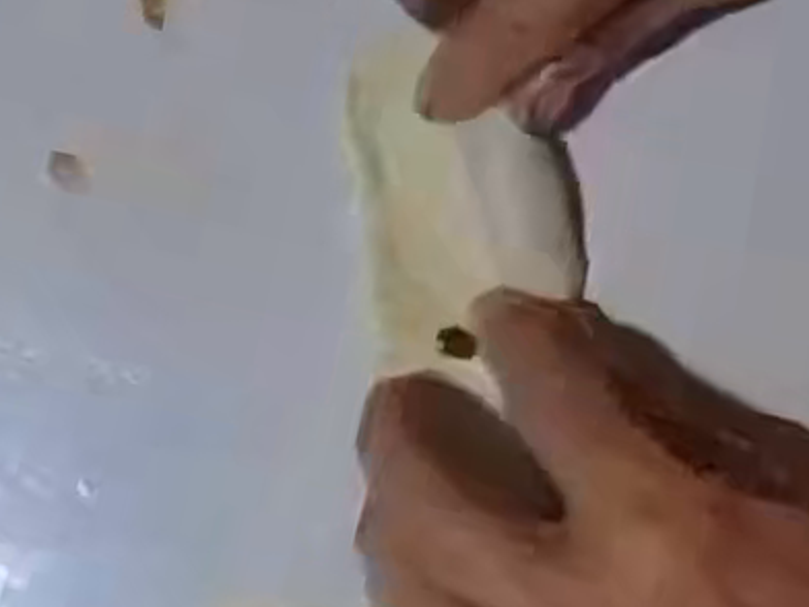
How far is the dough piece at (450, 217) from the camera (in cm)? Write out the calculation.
Endpoints: (423, 35), (471, 392)
Physical size ~ 8.8 cm
Size in the image = sqrt((471 - 423)**2 + (392 - 35)**2) = 360 px
Focal length ~ 1450 px
Distance = focal length * physical size / size in the image = 1450 * 8.8 / 360 = 35.4 cm
